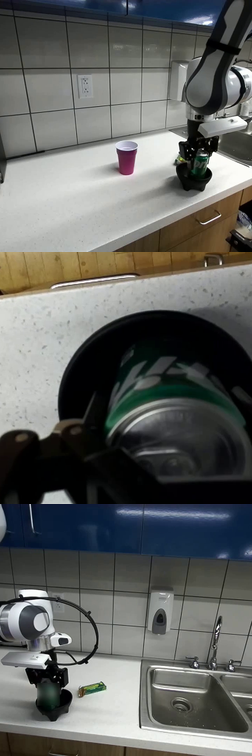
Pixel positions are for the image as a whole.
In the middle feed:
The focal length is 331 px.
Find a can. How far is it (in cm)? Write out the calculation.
Location: (183, 427)
Edge pixels: (108, 413), (236, 407)
Size in the image = sqrt((236 - 108)^2 + (413 - 407)^2) = 128 px
True size ≈ 5.3 cm
Distance from the camera = focal length * true size / size in the image = 331 * 5.3 / 128 = 13.7 cm
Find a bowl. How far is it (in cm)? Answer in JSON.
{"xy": [85, 365], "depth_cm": 21.5}
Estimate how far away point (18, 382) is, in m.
0.269
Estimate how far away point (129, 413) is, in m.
0.131
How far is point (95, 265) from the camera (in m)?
1.072
